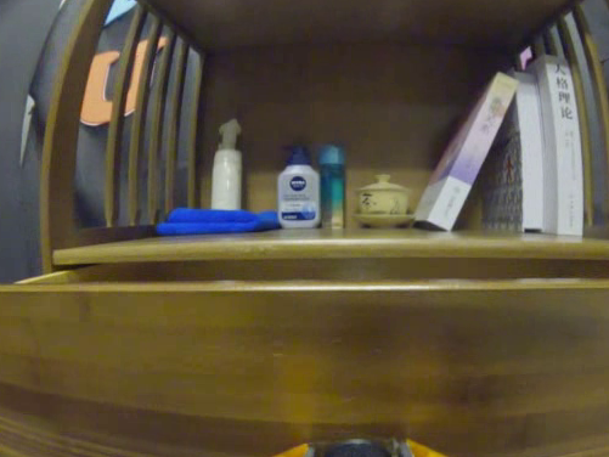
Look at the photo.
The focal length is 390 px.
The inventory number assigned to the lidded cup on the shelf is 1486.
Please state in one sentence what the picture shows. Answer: The picture shows a wooden shelf above a drawer, with toiletry bottles, a blue cloth, a lidded cup and books arranged upon it.
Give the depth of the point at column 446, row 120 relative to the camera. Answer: 58.3 centimetres
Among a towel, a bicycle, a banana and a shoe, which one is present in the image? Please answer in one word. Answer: Towel
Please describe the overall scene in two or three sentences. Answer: A wooden shelving unit holds a folded blue cloth, several bottles, a lidded cup on a saucer and some books. Below the shelf is a wide wooden drawer front, and slatted panels enclose the sides. Part of a gripper with orange edges is visible at the bottom of the view.
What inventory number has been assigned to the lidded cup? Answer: Inventory number 1486
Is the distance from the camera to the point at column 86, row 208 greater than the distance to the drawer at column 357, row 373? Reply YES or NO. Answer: YES
